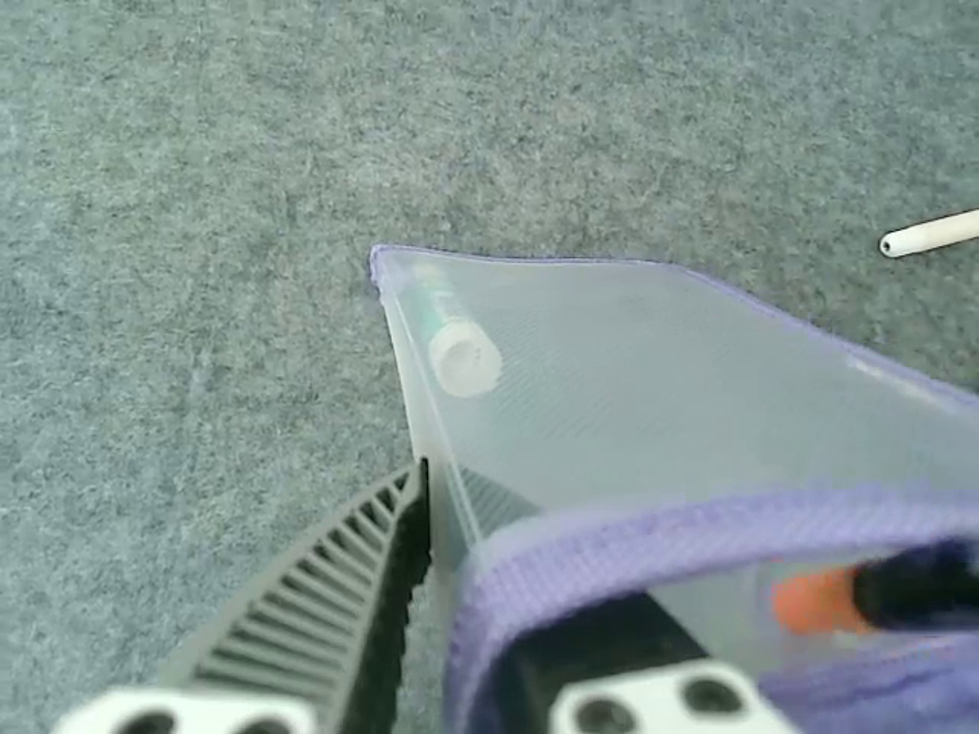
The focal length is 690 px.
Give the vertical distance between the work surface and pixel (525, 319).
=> 41 millimeters
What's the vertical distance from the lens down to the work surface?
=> 264 millimeters
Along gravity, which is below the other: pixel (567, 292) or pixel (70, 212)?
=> pixel (70, 212)
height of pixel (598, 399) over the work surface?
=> 69 millimeters
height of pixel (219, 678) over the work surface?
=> 172 millimeters
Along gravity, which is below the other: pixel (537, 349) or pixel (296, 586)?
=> pixel (537, 349)
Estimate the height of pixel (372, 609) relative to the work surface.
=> 164 millimeters
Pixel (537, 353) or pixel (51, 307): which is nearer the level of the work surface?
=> pixel (51, 307)
